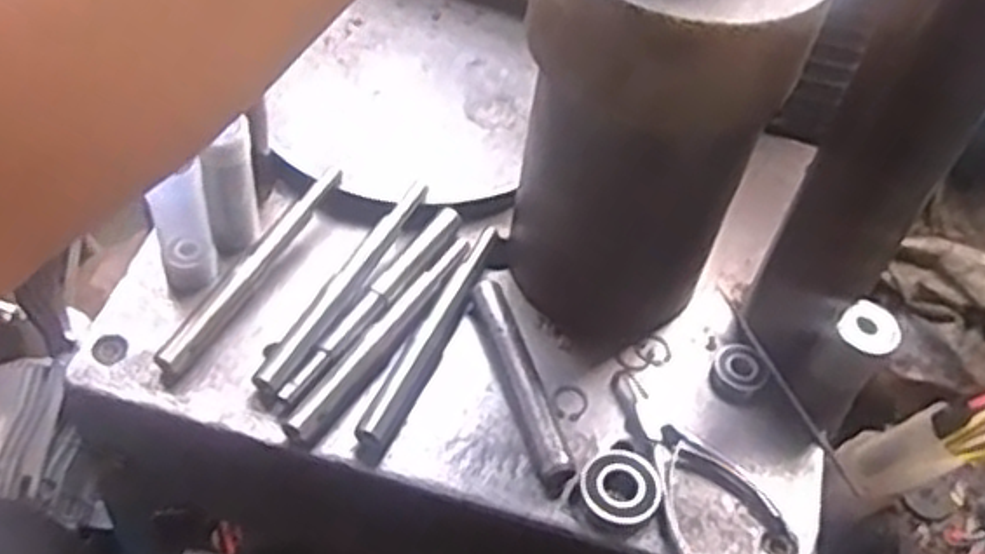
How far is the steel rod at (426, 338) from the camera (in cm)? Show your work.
Edges: (498, 230), (360, 460)
Actual size ≈ 16.9 cm
Size in the image = √((498 − 360)² + (460 − 230)²) = 268 px
Focal length ≈ 1020 px
Depth = focal length × actual size ÷ size in the image = 1020 × 16.9 ÷ 268 = 64.3 cm
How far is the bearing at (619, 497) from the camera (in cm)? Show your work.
Edges: (619, 448), (619, 533)
Actual size ≈ 5.0 cm
Size in the image = 533 − 448 = 85 px
Depth = focal length × actual size ÷ size in the image = 1020 × 5.0 ÷ 85 = 60.0 cm
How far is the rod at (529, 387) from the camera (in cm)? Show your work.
Edges: (479, 281), (563, 489)
Actual size ≈ 13.8 cm
Size in the image = √((563 − 479)² + (489 − 281)²) = 224 px
Depth = focal length × actual size ÷ size in the image = 1020 × 13.8 ÷ 224 = 62.8 cm
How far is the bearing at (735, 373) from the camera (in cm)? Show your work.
Edges: (738, 343), (738, 404)
Actual size ≈ 3.8 cm
Size in the image = 404 − 343 = 61 px
Depth = focal length × actual size ÷ size in the image = 1020 × 3.8 ÷ 61 = 63.5 cm
